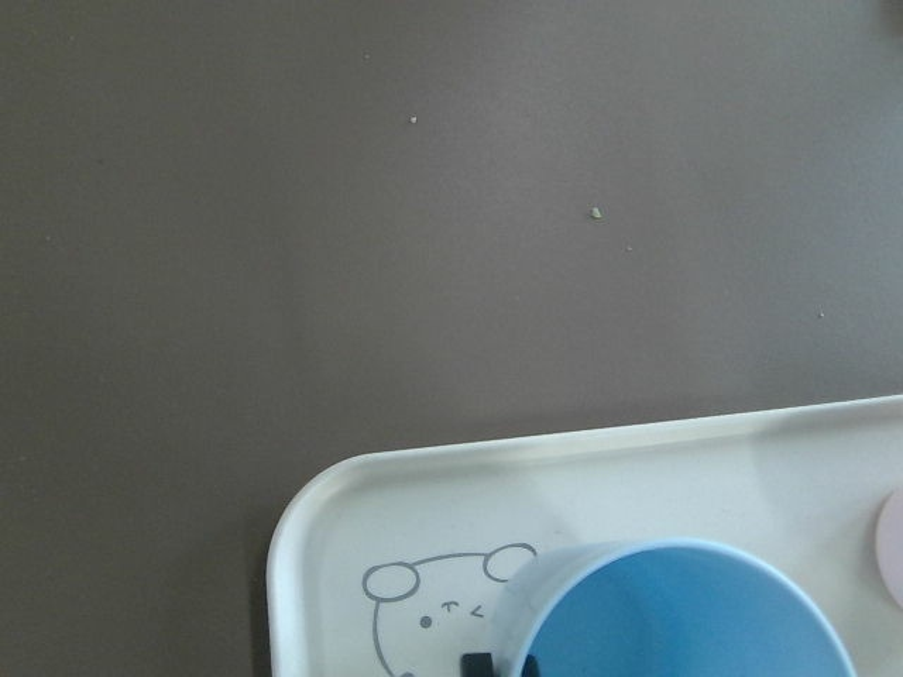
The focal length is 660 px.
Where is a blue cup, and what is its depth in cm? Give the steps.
Location: (659, 607)
Edge pixels: (497, 608), (816, 608)
Span in pixels = 816 - 497 = 319 px
Physical span ≈ 9.7 cm
Depth = focal length · physical span / span in pixels = 660 · 9.7 / 319 = 20.1 cm
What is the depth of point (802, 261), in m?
0.29
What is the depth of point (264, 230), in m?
0.24
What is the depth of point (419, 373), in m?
0.24
